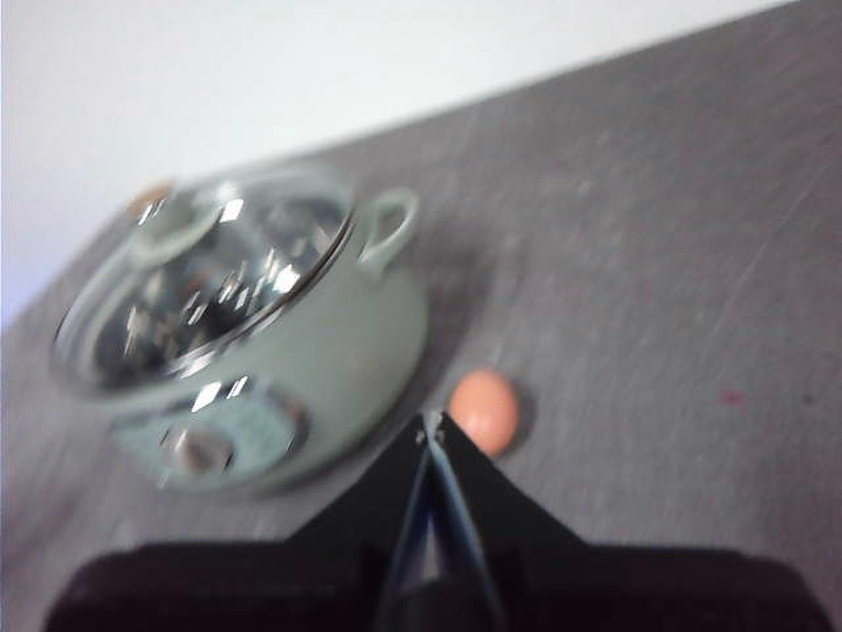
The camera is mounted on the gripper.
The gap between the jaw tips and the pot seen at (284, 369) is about 227 mm.
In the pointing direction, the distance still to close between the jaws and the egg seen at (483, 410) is 198 mm.
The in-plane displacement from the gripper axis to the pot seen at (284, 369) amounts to 84 mm left and 82 mm down.
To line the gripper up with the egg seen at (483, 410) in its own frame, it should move 32 mm right and 111 mm down.
